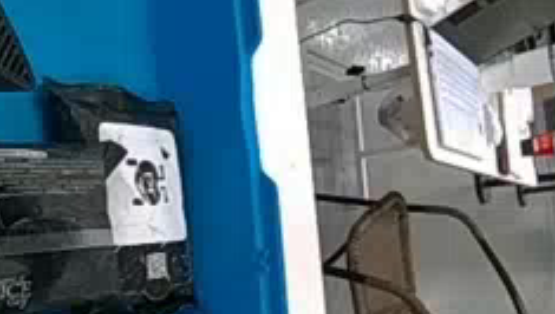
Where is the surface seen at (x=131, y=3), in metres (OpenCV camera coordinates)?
(-0.097, -0.101, 0.337)

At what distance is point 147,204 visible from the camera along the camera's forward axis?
10.59 inches

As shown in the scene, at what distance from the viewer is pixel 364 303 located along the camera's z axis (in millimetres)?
1317

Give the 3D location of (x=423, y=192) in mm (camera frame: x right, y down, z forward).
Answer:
(865, 221, 3220)

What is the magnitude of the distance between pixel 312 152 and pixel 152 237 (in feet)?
6.117

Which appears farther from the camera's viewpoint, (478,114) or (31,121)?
(478,114)

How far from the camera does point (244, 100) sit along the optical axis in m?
0.314

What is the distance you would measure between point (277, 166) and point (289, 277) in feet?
0.323

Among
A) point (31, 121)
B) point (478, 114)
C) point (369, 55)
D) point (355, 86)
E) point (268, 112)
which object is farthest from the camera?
point (369, 55)

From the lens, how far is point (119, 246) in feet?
0.814

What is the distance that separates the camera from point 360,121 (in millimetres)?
2346

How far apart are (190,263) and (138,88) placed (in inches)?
4.69

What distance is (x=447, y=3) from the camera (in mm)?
1291

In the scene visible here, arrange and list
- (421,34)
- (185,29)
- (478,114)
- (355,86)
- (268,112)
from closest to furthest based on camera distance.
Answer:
(185,29)
(268,112)
(421,34)
(355,86)
(478,114)

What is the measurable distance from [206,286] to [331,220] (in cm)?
189.5

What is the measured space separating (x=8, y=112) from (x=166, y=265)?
115 mm

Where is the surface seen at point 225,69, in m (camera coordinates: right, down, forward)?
(-0.033, -0.053, 0.318)

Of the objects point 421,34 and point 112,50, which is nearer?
point 112,50

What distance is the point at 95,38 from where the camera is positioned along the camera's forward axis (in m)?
0.305

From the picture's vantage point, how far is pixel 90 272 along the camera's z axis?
0.724ft

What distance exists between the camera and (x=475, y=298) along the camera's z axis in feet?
13.235

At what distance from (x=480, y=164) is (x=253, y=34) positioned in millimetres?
1093
